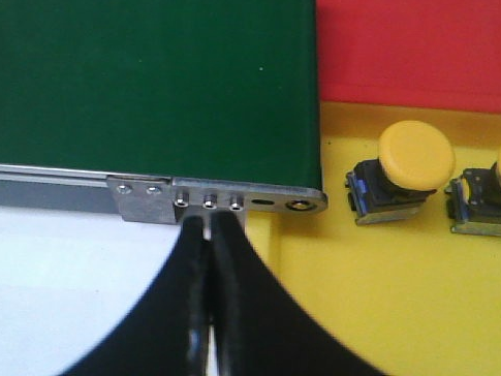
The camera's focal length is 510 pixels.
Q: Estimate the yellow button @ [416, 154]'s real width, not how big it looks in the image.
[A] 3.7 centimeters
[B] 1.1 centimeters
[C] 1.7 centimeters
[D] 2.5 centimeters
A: [A]
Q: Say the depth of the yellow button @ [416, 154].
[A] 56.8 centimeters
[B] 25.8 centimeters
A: [B]
